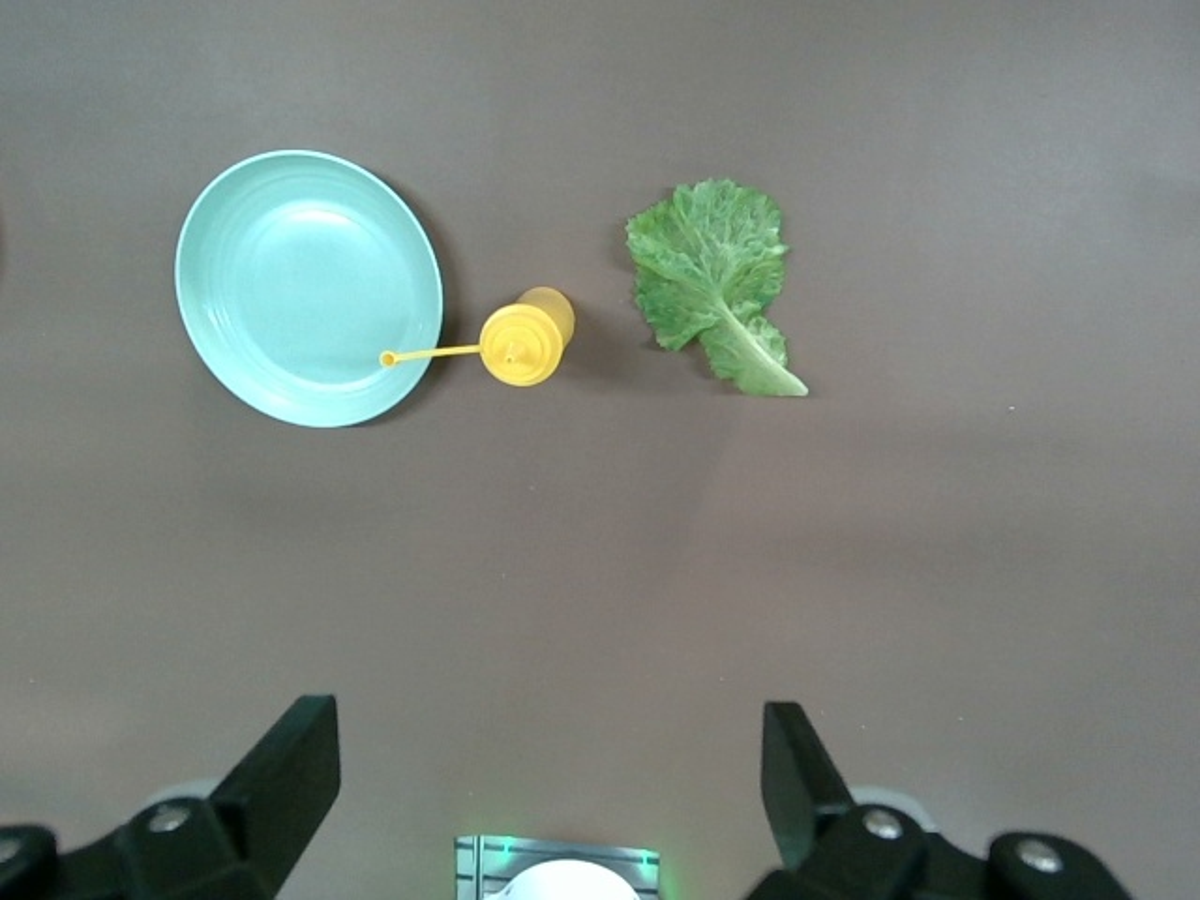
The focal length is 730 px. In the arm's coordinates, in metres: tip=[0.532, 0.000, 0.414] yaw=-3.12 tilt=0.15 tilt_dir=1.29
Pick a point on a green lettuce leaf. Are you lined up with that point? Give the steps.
Green lettuce leaf: at (705, 248)
Where the gripper would land: (609, 392)
Error right in the image ≈ 0.070 m
Error up in the image ≈ 0.109 m
Image right, in the arm's axes = (cos(yaw), sin(yaw)) = (cos(-3.12), sin(-3.12)) = (-1.000, -0.022)
Image up, in the arm's axes = (-sin(yaw), cos(yaw)) = (0.022, -1.000)
Move = error right * image right + error up * image up = 0.070 * (-1.000, -0.022) + 0.109 * (0.022, -1.000) = (-0.068, -0.111) m
Target = tip + move = (0.532, 0.000) + (-0.068, -0.111) = (0.464, -0.111) m
Length of the move = sqrt((-0.068)^2 + (-0.111)^2) = 0.130 m
Lined up (within 0.02 m)? 0.130 >= 0.02, so no
